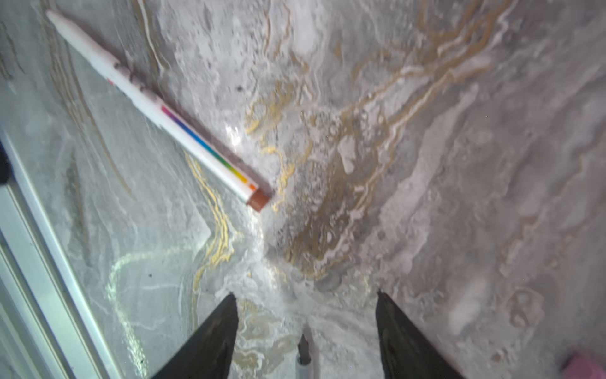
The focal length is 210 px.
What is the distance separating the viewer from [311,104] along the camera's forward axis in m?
0.098

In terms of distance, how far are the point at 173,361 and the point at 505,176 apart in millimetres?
141

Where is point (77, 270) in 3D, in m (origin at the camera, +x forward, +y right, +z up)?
(0.135, -0.145, -0.051)

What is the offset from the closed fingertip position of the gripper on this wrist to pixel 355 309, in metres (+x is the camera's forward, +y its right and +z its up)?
(0.023, 0.029, -0.014)

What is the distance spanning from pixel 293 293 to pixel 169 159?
9.6 cm

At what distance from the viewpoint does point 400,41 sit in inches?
3.49

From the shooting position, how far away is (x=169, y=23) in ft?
0.322

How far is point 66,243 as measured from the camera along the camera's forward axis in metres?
0.132

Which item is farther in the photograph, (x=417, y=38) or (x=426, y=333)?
(x=426, y=333)

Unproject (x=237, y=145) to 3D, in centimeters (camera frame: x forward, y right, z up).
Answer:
(10.6, -3.4, 1.8)

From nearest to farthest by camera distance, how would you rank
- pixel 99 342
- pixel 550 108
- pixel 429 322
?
1. pixel 550 108
2. pixel 429 322
3. pixel 99 342

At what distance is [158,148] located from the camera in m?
0.112

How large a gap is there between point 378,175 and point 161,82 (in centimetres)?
11.4

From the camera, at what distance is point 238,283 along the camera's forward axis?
0.123 meters

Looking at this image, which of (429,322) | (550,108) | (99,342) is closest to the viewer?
(550,108)

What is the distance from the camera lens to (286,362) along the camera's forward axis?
0.426ft

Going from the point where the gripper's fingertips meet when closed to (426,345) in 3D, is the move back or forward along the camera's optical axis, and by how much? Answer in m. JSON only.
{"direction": "back", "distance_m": 0.028}

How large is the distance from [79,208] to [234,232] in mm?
96

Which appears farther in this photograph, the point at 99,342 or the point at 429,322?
the point at 99,342

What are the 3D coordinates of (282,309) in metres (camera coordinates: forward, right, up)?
(0.123, -0.013, -0.067)

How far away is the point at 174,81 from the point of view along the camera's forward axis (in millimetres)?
103

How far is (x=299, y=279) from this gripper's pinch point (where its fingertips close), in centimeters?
2.3

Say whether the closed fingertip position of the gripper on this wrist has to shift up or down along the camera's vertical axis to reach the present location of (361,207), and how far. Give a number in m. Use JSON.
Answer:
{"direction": "up", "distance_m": 0.040}

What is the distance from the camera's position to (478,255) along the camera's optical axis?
103mm

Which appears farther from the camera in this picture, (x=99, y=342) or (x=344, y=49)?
(x=99, y=342)
